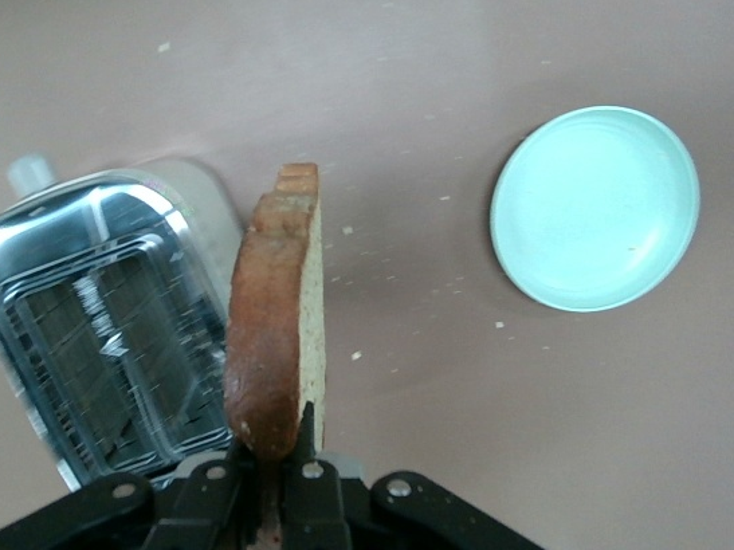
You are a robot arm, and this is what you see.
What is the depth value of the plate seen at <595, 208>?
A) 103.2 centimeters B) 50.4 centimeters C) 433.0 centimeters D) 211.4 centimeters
B) 50.4 centimeters
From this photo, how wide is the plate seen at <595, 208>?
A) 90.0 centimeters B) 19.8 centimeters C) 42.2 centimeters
B) 19.8 centimeters
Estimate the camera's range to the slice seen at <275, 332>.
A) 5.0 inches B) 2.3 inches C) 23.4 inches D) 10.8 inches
A) 5.0 inches
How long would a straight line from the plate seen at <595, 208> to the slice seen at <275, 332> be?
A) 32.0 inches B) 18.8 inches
B) 18.8 inches
